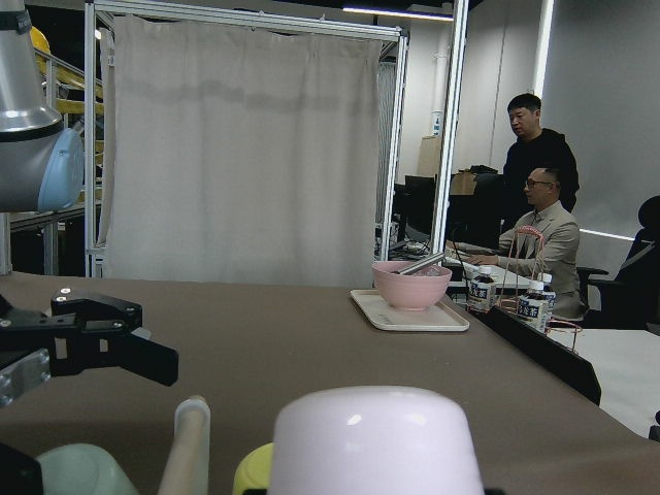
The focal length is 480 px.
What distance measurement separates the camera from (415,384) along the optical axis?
29.41 inches

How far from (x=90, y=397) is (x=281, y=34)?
5.243 ft

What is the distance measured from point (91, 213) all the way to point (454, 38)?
1.461 meters

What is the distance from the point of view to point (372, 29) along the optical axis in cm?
185.7

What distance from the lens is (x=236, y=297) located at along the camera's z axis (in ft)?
3.867

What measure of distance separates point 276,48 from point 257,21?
120 mm

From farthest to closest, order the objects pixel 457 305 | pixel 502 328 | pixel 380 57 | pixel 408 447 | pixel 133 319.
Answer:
1. pixel 380 57
2. pixel 457 305
3. pixel 502 328
4. pixel 133 319
5. pixel 408 447

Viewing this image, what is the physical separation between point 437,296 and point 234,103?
1.145 m

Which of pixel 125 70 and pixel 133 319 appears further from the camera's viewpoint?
pixel 125 70

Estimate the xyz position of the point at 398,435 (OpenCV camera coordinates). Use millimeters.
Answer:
(16, 45, 112)

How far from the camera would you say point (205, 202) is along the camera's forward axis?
6.108 feet

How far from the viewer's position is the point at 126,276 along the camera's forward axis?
1865 mm

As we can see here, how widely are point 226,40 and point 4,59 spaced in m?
1.356

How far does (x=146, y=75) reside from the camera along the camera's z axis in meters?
1.792

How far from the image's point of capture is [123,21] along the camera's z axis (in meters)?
1.767

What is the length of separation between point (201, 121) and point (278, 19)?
0.487 meters

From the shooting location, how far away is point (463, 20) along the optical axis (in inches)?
51.48

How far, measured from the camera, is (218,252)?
1.887 meters

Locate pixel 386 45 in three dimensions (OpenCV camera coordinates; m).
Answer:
(0.223, -0.812, 1.933)

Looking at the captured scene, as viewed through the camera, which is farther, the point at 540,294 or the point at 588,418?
the point at 540,294

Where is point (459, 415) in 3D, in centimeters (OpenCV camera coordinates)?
(3.4, 4.5, 12.6)

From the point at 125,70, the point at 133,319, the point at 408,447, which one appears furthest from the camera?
the point at 125,70

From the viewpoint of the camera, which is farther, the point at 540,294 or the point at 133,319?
the point at 540,294
